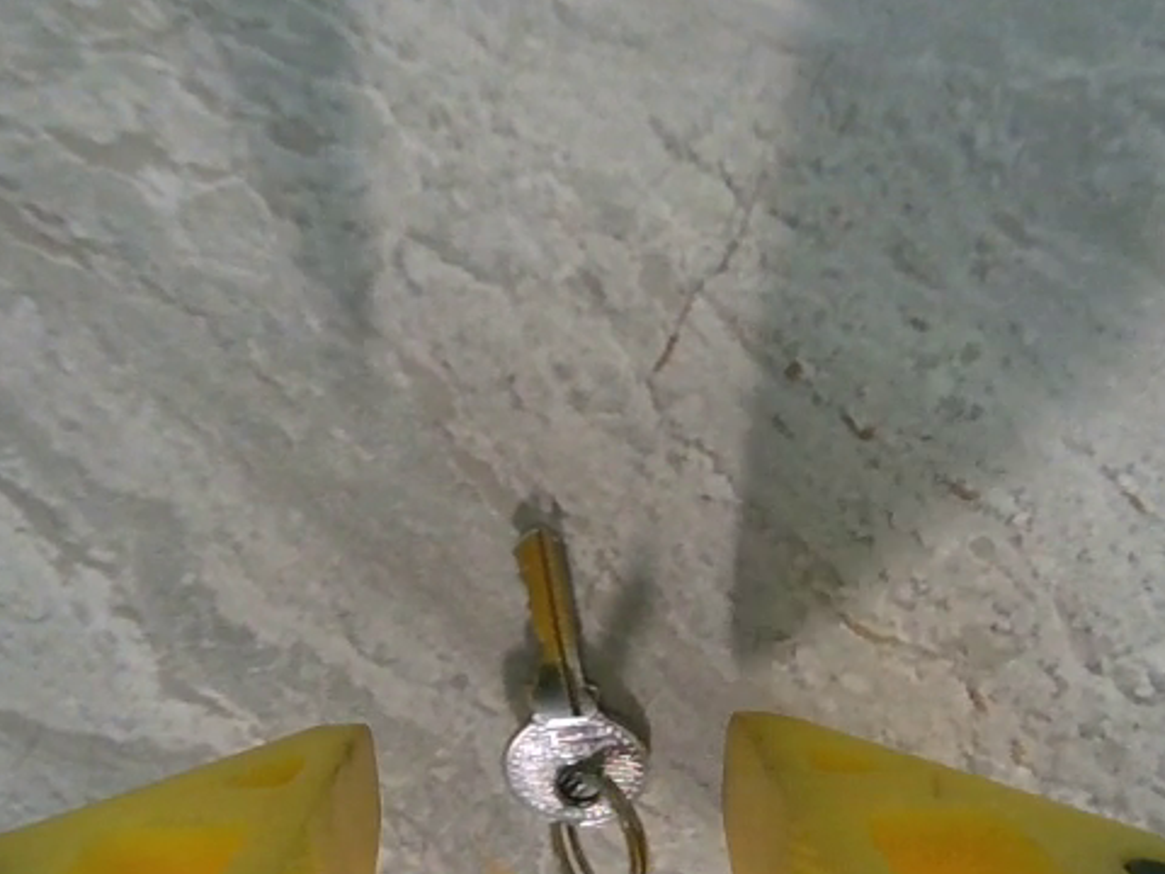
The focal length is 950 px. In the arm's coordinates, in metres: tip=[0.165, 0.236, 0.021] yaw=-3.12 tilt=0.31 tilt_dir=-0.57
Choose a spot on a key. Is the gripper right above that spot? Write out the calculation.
Key: at (559, 697)
Where the gripper would land: (572, 715)
Offset right in the picture ~ -0.002 m
Offset up in the picture ~ 0.002 m
Picture right, in the arm's axes = (cos(yaw), sin(yaw)) = (cos(-3.12), sin(-3.12)) = (-1.000, -0.022)
Picture up, in the arm's axes = (-sin(yaw), cos(yaw)) = (0.022, -1.000)
Move = offset right * picture right + offset up * picture up = -0.002 * (-1.000, -0.022) + 0.002 * (0.022, -1.000) = (0.002, -0.002) m
Target = tip + move = (0.165, 0.236) + (0.002, -0.002) = (0.167, 0.234) m
Distance to move = sqrt(0.002**2 + (-0.002)**2) = 0.003 m
Lined up (within 0.02 m)? 0.003 < 0.02, so yes
